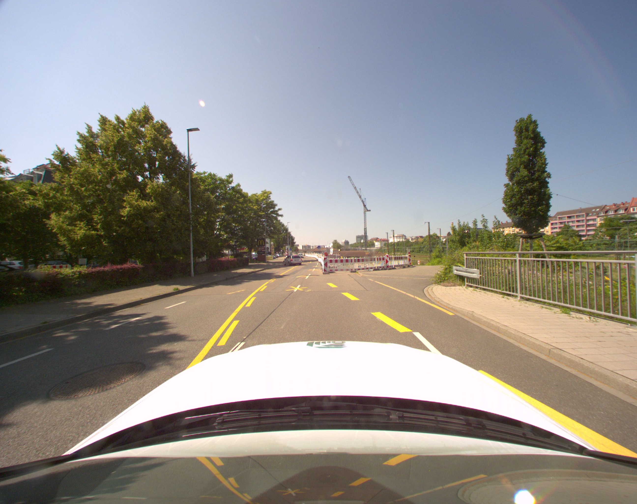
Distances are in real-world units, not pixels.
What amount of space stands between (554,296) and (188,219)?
18.7m

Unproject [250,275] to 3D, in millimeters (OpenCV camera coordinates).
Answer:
(-5553, 1914, 18286)

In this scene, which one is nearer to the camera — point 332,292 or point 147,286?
point 332,292

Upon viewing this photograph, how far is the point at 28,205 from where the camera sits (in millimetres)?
7139

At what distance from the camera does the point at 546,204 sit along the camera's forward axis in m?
8.35

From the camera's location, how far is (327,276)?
1489 centimetres

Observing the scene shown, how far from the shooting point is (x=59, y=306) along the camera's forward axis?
744cm

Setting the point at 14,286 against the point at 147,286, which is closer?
the point at 14,286

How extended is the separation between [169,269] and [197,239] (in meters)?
4.59

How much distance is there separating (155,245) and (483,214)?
24.5m

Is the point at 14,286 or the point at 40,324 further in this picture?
the point at 14,286

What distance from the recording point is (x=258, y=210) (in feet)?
141

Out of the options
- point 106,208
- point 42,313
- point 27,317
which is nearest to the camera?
point 27,317

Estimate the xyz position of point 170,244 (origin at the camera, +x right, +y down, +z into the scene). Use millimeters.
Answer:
(-9867, -399, 15455)

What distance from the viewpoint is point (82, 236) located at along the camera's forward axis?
12395 millimetres

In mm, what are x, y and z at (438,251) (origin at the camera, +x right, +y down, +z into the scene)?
(20113, 76, 41371)

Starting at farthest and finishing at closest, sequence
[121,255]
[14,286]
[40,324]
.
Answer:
[121,255] → [14,286] → [40,324]

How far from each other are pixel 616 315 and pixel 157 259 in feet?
63.2

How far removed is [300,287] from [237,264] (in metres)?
18.3

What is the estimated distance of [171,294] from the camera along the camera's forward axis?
9.91 meters

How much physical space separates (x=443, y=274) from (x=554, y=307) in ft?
16.0

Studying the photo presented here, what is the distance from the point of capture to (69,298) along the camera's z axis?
8.59m

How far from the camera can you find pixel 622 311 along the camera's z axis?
4.51m
